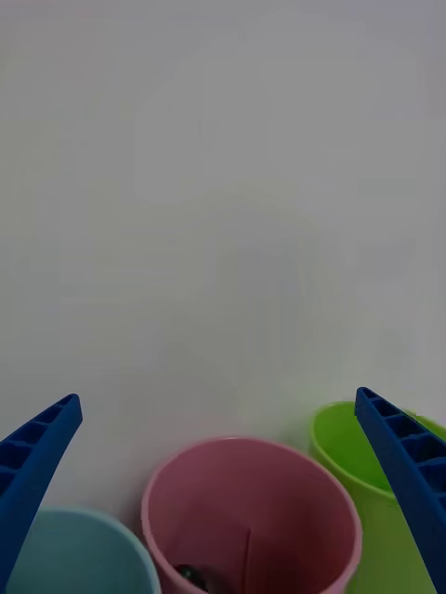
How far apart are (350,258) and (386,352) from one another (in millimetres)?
155

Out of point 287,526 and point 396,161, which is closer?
point 287,526

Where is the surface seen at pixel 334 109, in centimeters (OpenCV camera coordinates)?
(12.4, -20.9, 39.8)

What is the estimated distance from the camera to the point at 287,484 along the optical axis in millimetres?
342

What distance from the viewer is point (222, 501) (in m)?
0.35

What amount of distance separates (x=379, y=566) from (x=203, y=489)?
0.17 m

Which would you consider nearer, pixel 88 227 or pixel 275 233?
pixel 88 227

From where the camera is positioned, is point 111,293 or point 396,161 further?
point 396,161

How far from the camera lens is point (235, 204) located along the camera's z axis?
1.141 feet

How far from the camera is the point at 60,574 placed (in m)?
0.25

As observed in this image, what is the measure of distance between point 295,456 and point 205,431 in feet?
0.30

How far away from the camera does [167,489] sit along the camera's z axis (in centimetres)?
31.1

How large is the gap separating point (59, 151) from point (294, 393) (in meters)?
0.34

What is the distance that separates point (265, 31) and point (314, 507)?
0.45 m

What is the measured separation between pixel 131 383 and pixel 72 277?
0.340 feet

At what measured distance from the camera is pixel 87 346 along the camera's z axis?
0.30m

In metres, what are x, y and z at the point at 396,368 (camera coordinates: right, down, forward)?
(0.246, 0.097, 0.511)

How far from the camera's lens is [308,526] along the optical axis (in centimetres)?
32.2

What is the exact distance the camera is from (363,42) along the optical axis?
40.7cm

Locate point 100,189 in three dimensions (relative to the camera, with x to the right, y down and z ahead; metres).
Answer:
(-0.098, -0.088, 0.294)

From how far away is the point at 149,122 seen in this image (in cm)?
30.6
